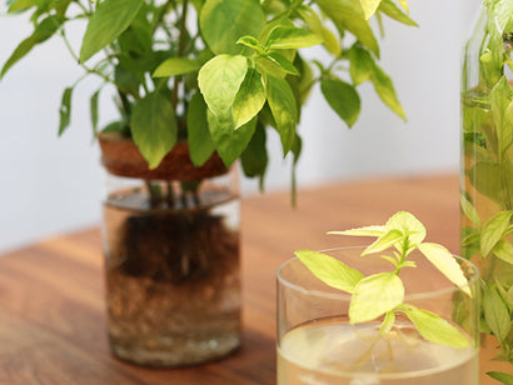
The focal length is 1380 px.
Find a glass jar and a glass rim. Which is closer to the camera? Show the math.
Glass jar: at (169, 256), depth ≈ 73.8 cm
Glass rim: at (348, 298), depth ≈ 54.1 cm
Compare the depths: 54.1 < 73.8
Answer: glass rim
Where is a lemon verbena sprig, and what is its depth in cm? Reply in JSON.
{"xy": [391, 283], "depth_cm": 53.6}
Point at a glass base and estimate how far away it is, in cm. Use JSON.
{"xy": [174, 350], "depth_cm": 74.2}
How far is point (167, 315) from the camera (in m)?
0.738
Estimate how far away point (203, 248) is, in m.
0.745
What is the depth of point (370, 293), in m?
0.533
